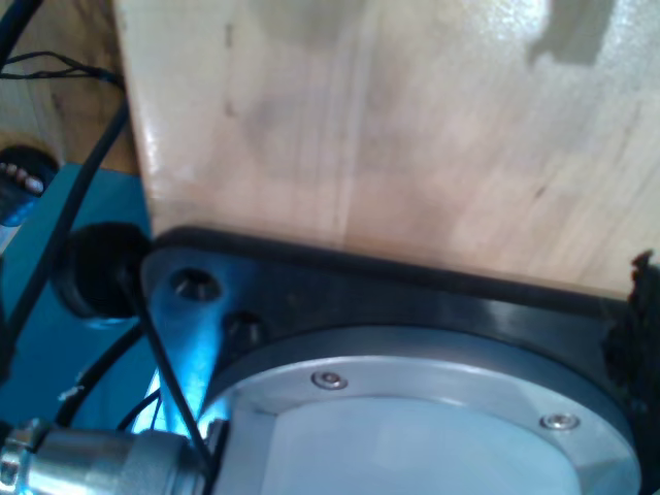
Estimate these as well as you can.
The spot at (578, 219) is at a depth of 12cm.
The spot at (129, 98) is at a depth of 11cm.
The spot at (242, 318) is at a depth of 15cm.
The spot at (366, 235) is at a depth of 13cm.
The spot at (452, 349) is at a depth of 13cm.
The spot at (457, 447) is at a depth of 14cm.
